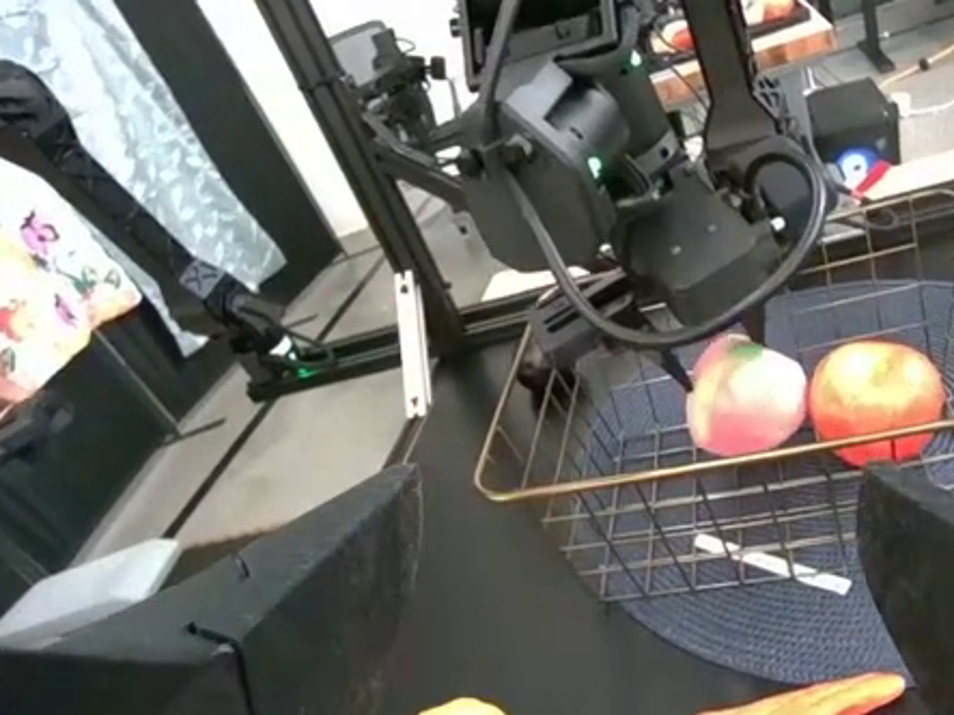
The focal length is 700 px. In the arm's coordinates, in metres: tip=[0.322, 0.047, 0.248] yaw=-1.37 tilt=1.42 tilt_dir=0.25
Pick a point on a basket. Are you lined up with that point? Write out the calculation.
Basket: pixel (672, 520)
Going straight down, the gripper lands: below the image
Gap right in the image: about -0.029 m
Gap up in the image: about 0.266 m
Image right, in the arm's axes = (cos(yaw), sin(yaw)) = (cos(-1.37), sin(-1.37)) = (0.199, -0.980)
Image up, in the arm's axes = (-sin(yaw), cos(yaw)) = (0.980, 0.199)
Move = gap right * image right + gap up * image up = -0.029 * (0.199, -0.980) + 0.266 * (0.980, 0.199) = (0.255, 0.081) m
Goal = tip + move = (0.322, 0.047) + (0.255, 0.081) = (0.577, 0.128) m
Length of the move = sqrt(0.255^2 + 0.081^2) = 0.268 m
Lined up (within 0.02 m)? 0.268 >= 0.02, so no
